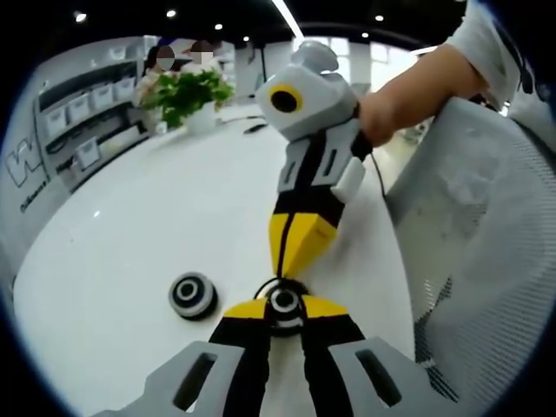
I'm wondering how far the spot at (307, 56) is from the wheel @ (284, 301).
A. 48.4 centimeters
B. 12.1 centimeters
C. 30.4 centimeters
D. 19.2 centimeters
D
Depth of the wheel @ (284, 301) from the viewer?
A. 5.9 centimeters
B. 12.2 centimeters
B
Estimate the distance from the camera to the spot at (307, 56).
A. 5.3 centimeters
B. 11.0 centimeters
B
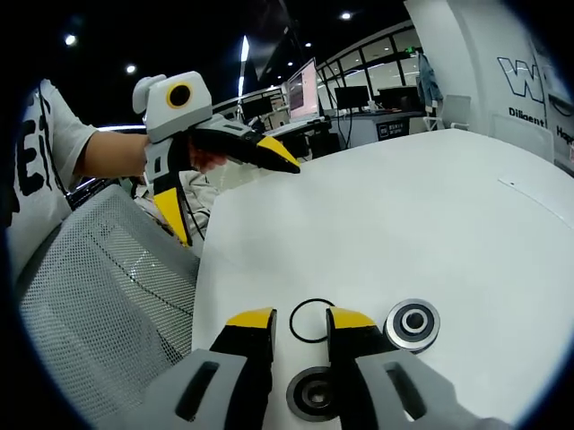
I'm wondering how far the spot at (218, 96) is from the spot at (380, 82).
A. 387.4 centimeters
B. 198.4 centimeters
A
Depth of the spot at (218, 96) from the viewer?
A. 384.6 centimeters
B. 229.6 centimeters
A
Estimate the distance from the camera to the spot at (380, 82).
A. 280.2 centimeters
B. 547.8 centimeters
A
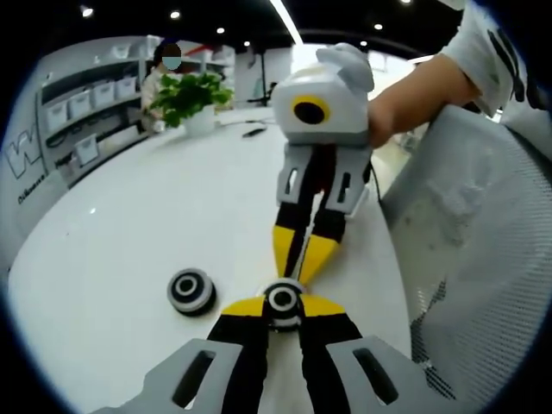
I'm wondering how far the spot at (221, 203) is from the spot at (424, 159).
A. 29.4 centimeters
B. 42.8 centimeters
A
Depth of the spot at (160, 134) from the viewer?
A. 132.6 centimeters
B. 91.7 centimeters
C. 63.4 centimeters
D. 191.8 centimeters
B
Estimate the distance from the camera to the spot at (221, 203).
A. 17.7 centimeters
B. 25.4 centimeters
C. 36.3 centimeters
B
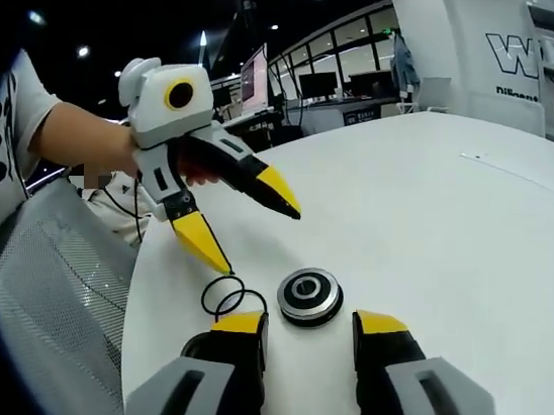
I'm wondering how far the spot at (170, 277) is from the wheel @ (310, 296).
A. 7.8 centimeters
B. 11.4 centimeters
C. 16.9 centimeters
D. 24.9 centimeters
C
Depth of the wheel @ (310, 296) from the viewer?
A. 49.5 centimeters
B. 24.7 centimeters
C. 12.3 centimeters
C
Estimate the distance from the camera to the spot at (454, 113).
A. 299.4 centimeters
B. 65.6 centimeters
C. 140.2 centimeters
C
